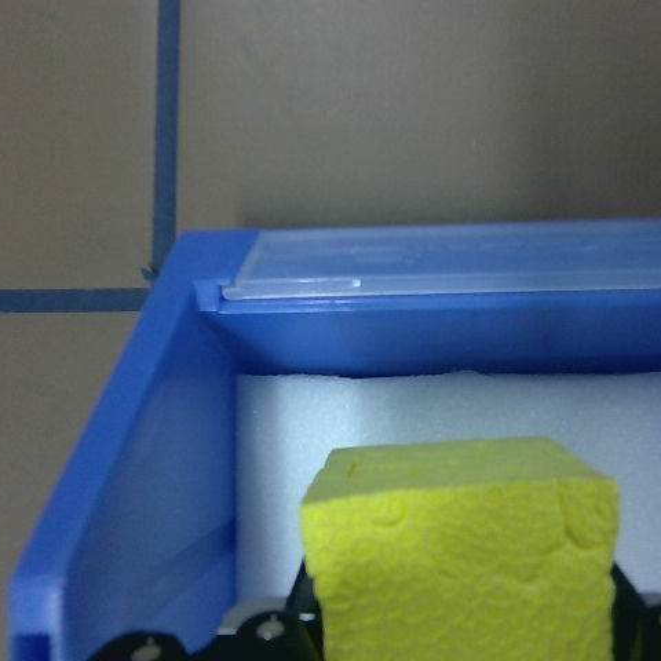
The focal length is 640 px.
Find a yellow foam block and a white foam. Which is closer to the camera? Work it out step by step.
Yellow foam block: at (459, 550), depth ≈ 11.8 cm
White foam: at (634, 426), depth ≈ 22.1 cm
Compare the depths: 11.8 < 22.1
Closer to the camera: yellow foam block
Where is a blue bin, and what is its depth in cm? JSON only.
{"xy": [131, 547], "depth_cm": 15.4}
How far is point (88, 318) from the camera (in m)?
0.27
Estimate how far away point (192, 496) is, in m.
0.19
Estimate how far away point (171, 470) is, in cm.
17.7
